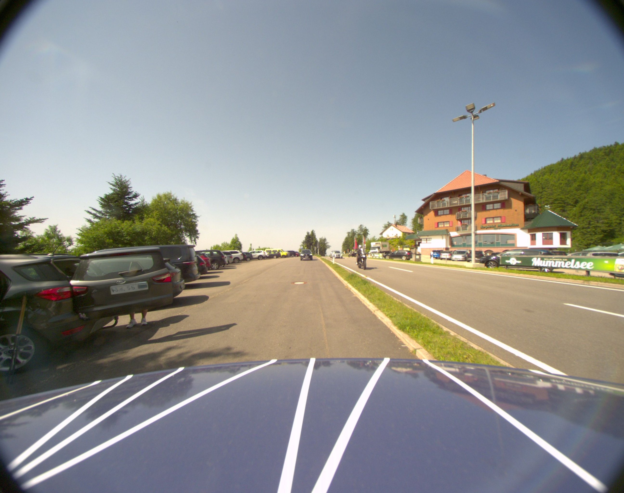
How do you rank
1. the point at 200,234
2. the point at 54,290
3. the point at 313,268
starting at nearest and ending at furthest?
the point at 54,290 < the point at 313,268 < the point at 200,234

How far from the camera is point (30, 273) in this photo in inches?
122

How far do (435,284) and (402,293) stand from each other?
275 cm

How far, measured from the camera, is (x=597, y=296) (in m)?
6.60

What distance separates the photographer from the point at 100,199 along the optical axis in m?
20.9

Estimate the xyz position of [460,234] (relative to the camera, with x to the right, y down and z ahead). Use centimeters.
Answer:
(3319, -333, 4951)

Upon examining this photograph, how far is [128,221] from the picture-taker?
19.2m

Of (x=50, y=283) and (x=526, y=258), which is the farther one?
(x=526, y=258)

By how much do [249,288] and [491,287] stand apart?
32.1 feet

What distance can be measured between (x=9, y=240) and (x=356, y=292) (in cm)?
1273

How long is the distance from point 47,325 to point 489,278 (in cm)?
1470

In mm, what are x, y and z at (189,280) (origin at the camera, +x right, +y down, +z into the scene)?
(-5278, 1347, 9315)

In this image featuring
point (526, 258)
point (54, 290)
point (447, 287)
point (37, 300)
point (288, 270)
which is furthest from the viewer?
point (288, 270)

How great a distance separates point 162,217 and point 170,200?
403 cm

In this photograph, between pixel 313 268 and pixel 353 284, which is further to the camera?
pixel 313 268

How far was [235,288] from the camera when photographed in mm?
9908

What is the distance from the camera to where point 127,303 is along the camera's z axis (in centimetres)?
348

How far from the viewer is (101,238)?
17364mm

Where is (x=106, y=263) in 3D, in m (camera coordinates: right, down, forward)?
(-8.71, 0.60, 9.25)

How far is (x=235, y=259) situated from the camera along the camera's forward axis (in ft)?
89.0

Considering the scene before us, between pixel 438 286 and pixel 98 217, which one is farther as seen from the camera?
pixel 98 217

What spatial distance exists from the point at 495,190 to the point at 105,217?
6122 cm

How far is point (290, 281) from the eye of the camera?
38.1 ft
